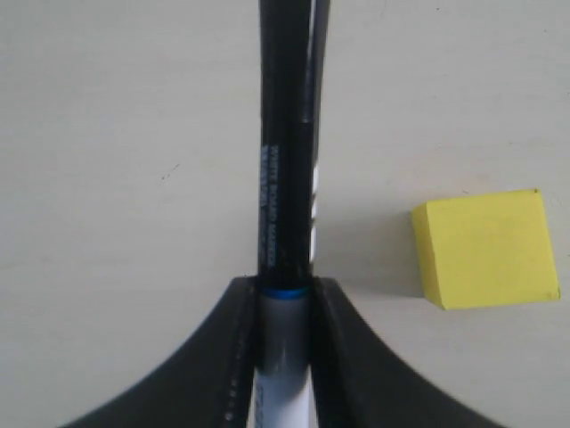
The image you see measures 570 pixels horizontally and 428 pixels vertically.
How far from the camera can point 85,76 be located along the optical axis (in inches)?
14.46

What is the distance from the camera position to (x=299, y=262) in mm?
106

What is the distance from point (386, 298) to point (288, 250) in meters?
0.22

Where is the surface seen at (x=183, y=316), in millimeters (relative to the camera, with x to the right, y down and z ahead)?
(-74, 91, 326)

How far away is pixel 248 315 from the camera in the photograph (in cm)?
9.4

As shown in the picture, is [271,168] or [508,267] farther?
[508,267]

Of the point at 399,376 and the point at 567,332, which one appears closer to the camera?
the point at 399,376

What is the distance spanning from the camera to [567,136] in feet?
1.00

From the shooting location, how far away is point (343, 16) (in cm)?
34.1

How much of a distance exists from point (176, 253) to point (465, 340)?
213 millimetres

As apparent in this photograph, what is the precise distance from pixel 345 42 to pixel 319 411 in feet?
0.96

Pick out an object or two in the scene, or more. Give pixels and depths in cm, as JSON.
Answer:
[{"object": "yellow cube", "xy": [487, 249], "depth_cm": 24.5}, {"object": "marker", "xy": [287, 178], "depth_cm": 10.0}]

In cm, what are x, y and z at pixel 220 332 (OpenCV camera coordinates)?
(-1.2, 2.7, 8.7)

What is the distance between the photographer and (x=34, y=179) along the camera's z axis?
14.17 inches

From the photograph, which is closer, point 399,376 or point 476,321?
point 399,376

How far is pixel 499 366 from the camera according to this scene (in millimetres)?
290

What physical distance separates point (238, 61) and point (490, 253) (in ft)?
0.75

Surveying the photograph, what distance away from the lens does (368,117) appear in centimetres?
32.7
